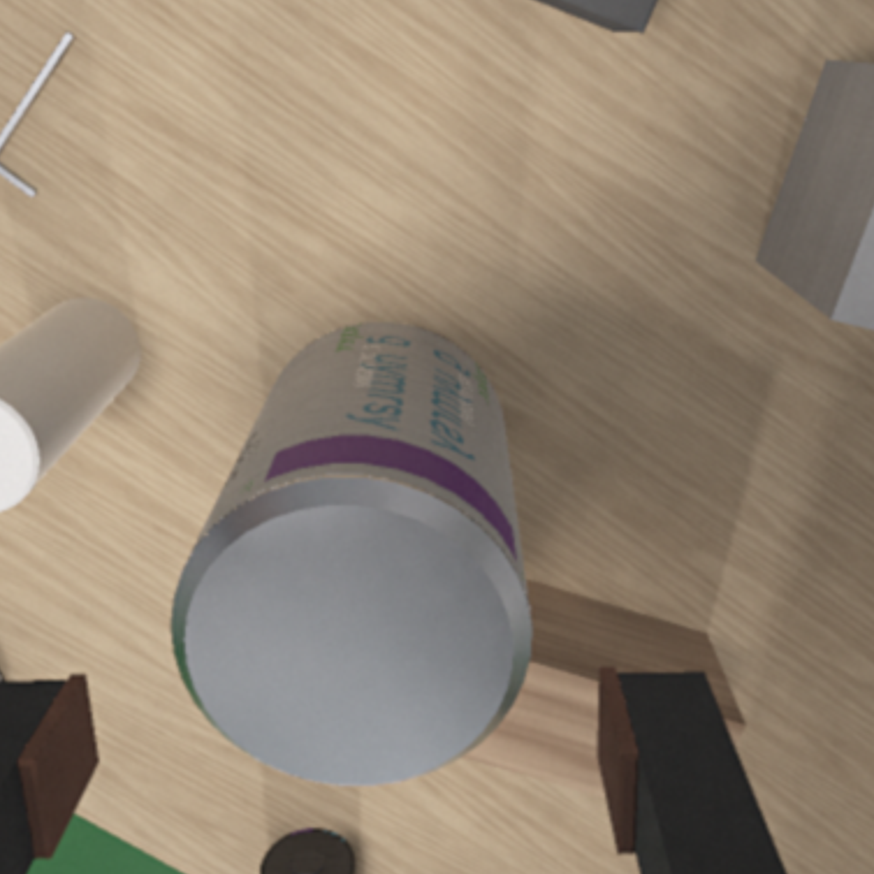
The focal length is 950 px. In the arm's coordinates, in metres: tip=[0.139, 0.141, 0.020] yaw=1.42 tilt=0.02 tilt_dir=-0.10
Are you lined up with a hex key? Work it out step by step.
Hex key: at (22, 114)
Spot straight below the gripper: (374, 520)
Offset right in the picture ≈ -0.104 m
Offset up in the picture ≈ 0.070 m
Picture right, in the arm's axes = (cos(yaw), sin(yaw)) = (cos(1.42), sin(1.42)) = (0.150, 0.989)
Picture up, in the arm's axes = (-sin(yaw), cos(yaw)) = (-0.989, 0.150)
Move = offset right × picture right + offset up × picture up = -0.104 × (0.150, 0.989) + 0.070 × (-0.989, 0.150) = (-0.085, -0.092) m
Goal = tip + move = (0.139, 0.141) + (-0.085, -0.092) = (0.054, 0.049) m
Length of the move = √((-0.085)² + (-0.092)²) = 0.125 m
Lined up (within 0.02 m)? 0.125 ≥ 0.02, so no
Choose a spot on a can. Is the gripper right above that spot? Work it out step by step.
Can: at (360, 566)
Spot straight below the gripper: (374, 520)
Offset right in the picture ≈ -0.004 m
Offset up in the picture ≈ -0.010 m
Picture right, in the arm's axes = (cos(yaw), sin(yaw)) = (cos(1.42), sin(1.42)) = (0.150, 0.989)
Picture up, in the arm's axes = (-sin(yaw), cos(yaw)) = (-0.989, 0.150)
Move = offset right × picture right + offset up × picture up = -0.004 × (0.150, 0.989) + (-0.010) × (-0.989, 0.150) = (0.009, -0.005) m
Goal = tip + move = (0.139, 0.141) + (0.009, -0.005) = (0.148, 0.136) m
Length of the move = √(0.009² + (-0.005)²) = 0.010 m
Lined up (within 0.02 m)? 0.010 < 0.02, so yes
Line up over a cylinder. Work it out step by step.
Cylinder: at (19, 406)
Spot straight below the gripper: (374, 520)
Offset right in the picture ≈ -0.083 m
Offset up in the picture ≈ 0.011 m
Picture right, in the arm's axes = (cos(yaw), sin(yaw)) = (cos(1.42), sin(1.42)) = (0.150, 0.989)
Picture up, in the arm's axes = (-sin(yaw), cos(yaw)) = (-0.989, 0.150)
Move = offset right × picture right + offset up × picture up = -0.083 × (0.150, 0.989) + 0.011 × (-0.989, 0.150) = (-0.023, -0.080) m
Goal = tip + move = (0.139, 0.141) + (-0.023, -0.080) = (0.116, 0.061) m
Length of the move = √((-0.023)² + (-0.080)²) = 0.083 m
Lined up before the move (within 0.02 m)? 0.083 ≥ 0.02, so no
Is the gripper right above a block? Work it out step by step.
Block: at (566, 685)
Spot straight below the gripper: (374, 520)
Offset right in the picture ≈ 0.045 m
Offset up in the picture ≈ -0.090 m
Picture right, in the arm's axes = (cos(yaw), sin(yaw)) = (cos(1.42), sin(1.42)) = (0.150, 0.989)
Picture up, in the arm's axes = (-sin(yaw), cos(yaw)) = (-0.989, 0.150)
Move = offset right × picture right + offset up × picture up = 0.045 × (0.150, 0.989) + (-0.090) × (-0.989, 0.150) = (0.096, 0.031) m
Goal = tip + move = (0.139, 0.141) + (0.096, 0.031) = (0.235, 0.172) m
Length of the move = √(0.096² + 0.031²) = 0.101 m
Lined up (within 0.02 m)? 0.101 ≥ 0.02, so no
